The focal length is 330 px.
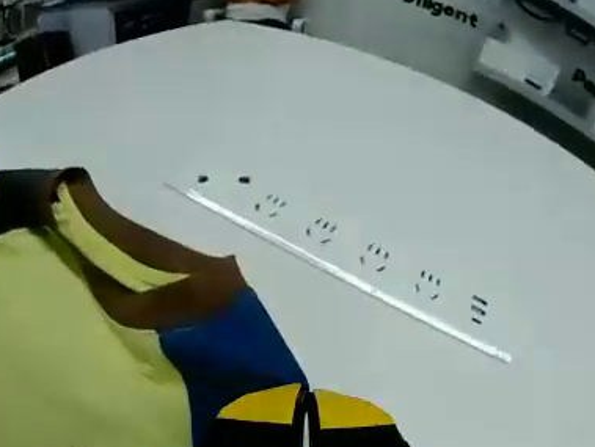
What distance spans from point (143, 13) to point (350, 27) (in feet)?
4.62

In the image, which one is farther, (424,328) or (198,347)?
(424,328)

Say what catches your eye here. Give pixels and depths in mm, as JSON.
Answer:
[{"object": "blue shoulder", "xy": [228, 353], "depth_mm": 130}]

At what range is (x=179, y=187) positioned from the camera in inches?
9.68

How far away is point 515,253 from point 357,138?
7.93 inches

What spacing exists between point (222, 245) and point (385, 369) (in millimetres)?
126

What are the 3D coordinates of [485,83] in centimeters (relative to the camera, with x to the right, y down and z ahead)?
(116.8, -88.4, 169.5)

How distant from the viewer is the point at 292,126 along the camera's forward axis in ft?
1.13

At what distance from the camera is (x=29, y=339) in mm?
124

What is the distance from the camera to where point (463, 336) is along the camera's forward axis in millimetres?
187

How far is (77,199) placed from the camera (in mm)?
168

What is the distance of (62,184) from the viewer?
167 mm

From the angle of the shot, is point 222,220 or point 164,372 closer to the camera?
point 164,372

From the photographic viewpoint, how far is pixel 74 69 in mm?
428

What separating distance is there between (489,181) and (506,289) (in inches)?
6.66

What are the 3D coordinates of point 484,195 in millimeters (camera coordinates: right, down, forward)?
(201, -32, 316)

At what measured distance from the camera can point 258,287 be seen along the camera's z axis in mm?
192

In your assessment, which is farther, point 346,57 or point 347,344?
point 346,57
